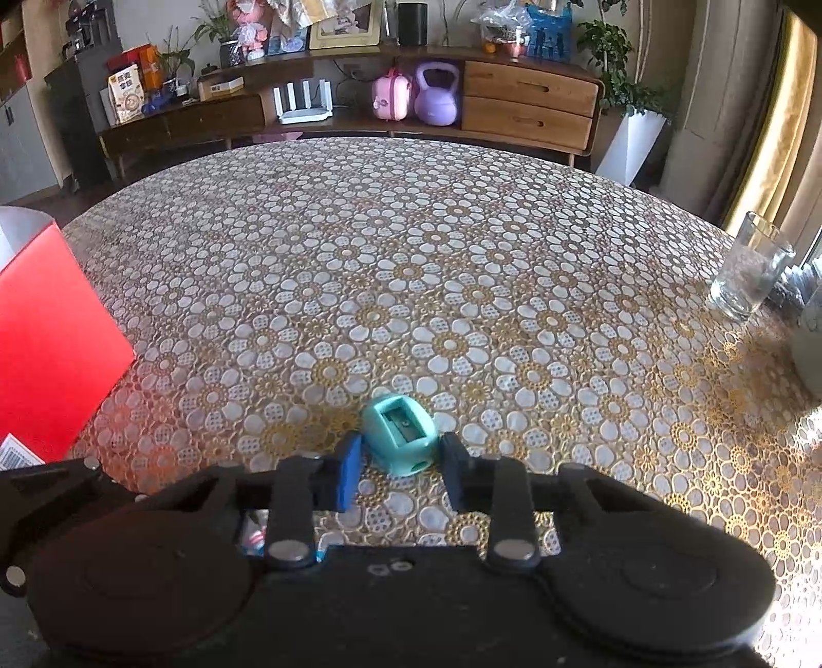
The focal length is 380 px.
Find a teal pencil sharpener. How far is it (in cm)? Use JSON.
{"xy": [400, 434], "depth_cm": 14.8}
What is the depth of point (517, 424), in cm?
18.0
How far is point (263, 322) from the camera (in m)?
0.225
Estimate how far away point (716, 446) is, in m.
0.163
